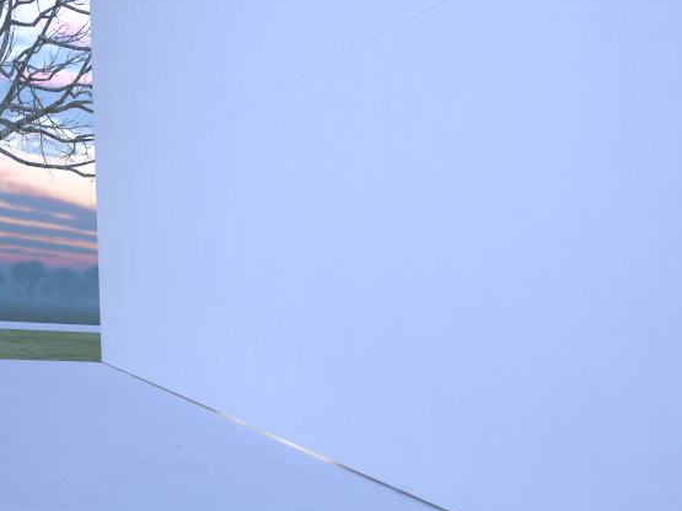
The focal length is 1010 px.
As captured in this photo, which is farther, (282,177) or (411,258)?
(282,177)

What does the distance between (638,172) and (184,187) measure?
4.16 meters

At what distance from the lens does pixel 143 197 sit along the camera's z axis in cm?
732

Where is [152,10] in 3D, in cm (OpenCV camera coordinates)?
(-109, -132, 698)

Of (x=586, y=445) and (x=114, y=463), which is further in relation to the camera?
(x=114, y=463)

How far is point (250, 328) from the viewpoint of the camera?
4.96 m

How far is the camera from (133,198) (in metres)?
7.64

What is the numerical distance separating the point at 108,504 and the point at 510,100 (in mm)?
1509

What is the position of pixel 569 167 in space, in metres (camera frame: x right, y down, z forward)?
(0.53, -0.19, 2.57)

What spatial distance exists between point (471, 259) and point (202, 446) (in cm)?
168

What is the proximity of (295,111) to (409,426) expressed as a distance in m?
1.62

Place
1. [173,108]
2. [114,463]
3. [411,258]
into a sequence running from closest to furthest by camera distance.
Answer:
[411,258] < [114,463] < [173,108]

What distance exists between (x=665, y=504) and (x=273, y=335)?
2737mm

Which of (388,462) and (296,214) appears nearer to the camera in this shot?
(388,462)

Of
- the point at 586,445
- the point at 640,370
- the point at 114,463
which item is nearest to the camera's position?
the point at 640,370

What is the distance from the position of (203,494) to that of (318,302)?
118cm

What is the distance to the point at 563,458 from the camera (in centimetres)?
244

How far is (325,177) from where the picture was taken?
410 centimetres

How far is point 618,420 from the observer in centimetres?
226

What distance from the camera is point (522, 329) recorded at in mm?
2685

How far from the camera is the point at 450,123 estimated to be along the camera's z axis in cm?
317

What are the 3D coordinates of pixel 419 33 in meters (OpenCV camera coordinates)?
(0.24, -0.60, 3.41)

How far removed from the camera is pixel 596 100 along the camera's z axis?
2503mm
